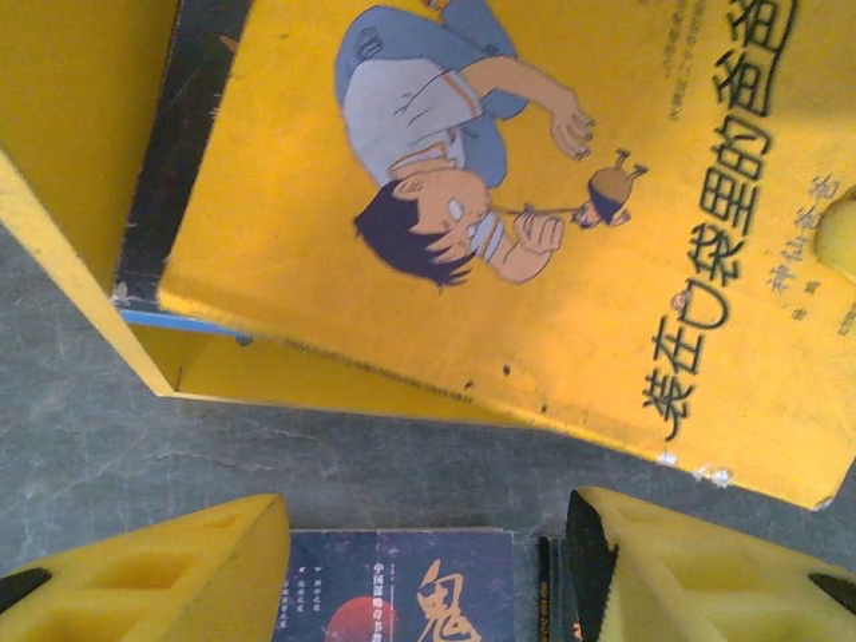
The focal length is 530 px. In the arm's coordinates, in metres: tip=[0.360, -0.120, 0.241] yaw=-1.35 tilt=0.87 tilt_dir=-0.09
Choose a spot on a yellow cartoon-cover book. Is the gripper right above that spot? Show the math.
Yellow cartoon-cover book: pixel (542, 210)
Going straight down, the gripper lands at: (296, 520)
Gap right in the image ≈ 0.038 m
Gap up in the image ≈ 0.079 m
Image right, in the arm's axes = (cos(yaw), sin(yaw)) = (cos(-1.35), sin(-1.35)) = (0.219, -0.976)
Image up, in the arm's axes = (-sin(yaw), cos(yaw)) = (0.976, 0.219)
Move = gap right * image right + gap up * image up = 0.038 * (0.219, -0.976) + 0.079 * (0.976, 0.219) = (0.085, -0.020) m
New position = tip + move = (0.360, -0.120) + (0.085, -0.020) = (0.445, -0.140) m
Distance to move = sqrt(0.085^2 + (-0.020)^2) = 0.087 m
Lined up (within 0.02 m)? 0.087 >= 0.02, so no
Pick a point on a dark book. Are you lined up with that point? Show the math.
Dark book: pixel (357, 585)
Going straight down, the gripper lands at: (296, 520)
Gap right in the image ≈ 0.033 m
Gap up in the image ≈ -0.033 m
Image right, in the arm's axes = (cos(yaw), sin(yaw)) = (cos(-1.35), sin(-1.35)) = (0.219, -0.976)
Image up, in the arm's axes = (-sin(yaw), cos(yaw)) = (0.976, 0.219)
Move = gap right * image right + gap up * image up = 0.033 * (0.219, -0.976) + (-0.033) * (0.976, 0.219) = (-0.025, -0.039) m
New position = tip + move = (0.360, -0.120) + (-0.025, -0.039) = (0.335, -0.159) m
Distance to move = sqrt((-0.025)^2 + (-0.039)^2) = 0.046 m
Lined up (within 0.02 m)? 0.046 >= 0.02, so no
